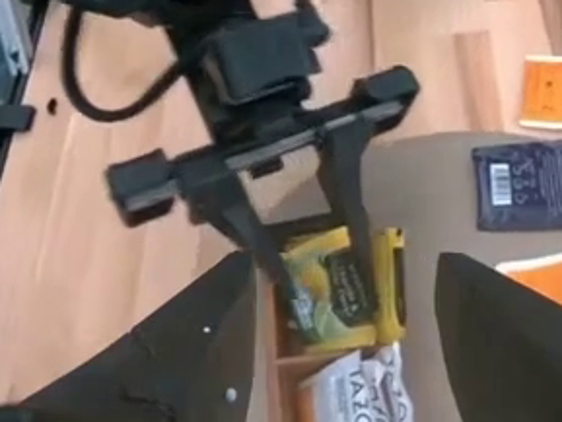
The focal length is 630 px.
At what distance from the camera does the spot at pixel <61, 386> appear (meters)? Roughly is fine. approx. 0.06m
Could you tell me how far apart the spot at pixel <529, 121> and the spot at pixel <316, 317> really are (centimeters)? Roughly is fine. approx. 22cm
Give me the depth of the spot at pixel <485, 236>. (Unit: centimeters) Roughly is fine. approx. 43cm
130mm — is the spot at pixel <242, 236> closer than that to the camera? no
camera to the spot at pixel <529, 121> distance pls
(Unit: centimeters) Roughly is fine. approx. 45cm
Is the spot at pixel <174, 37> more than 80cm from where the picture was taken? no
